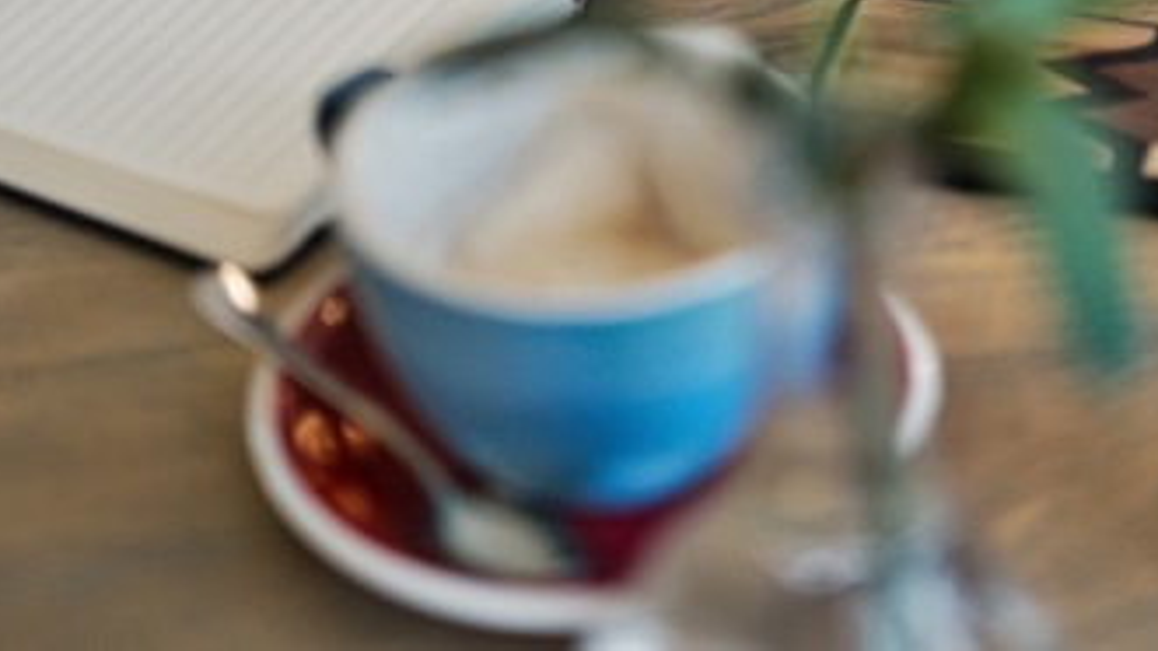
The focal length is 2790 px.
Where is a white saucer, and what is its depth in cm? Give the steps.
Position in the image: (470, 586)
Endpoints: (288, 523), (925, 439)
Apparent span = √((925 − 288)² + (523 − 439)²) = 643 px
True span ≈ 12.3 cm
Depth = focal length × true span / apparent span = 2790 × 12.3 / 643 = 53.4 cm
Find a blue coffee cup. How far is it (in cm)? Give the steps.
Position in the image: (575, 344)
Endpoints: (330, 106), (760, 407)
Apparent span = √((760 − 330)² + (407 − 106)²) = 525 px
True span ≈ 9.8 cm
Depth = focal length × true span / apparent span = 2790 × 9.8 / 525 = 52.1 cm
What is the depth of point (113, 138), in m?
0.652
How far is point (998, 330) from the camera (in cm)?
60.4
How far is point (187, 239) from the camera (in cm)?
63.1
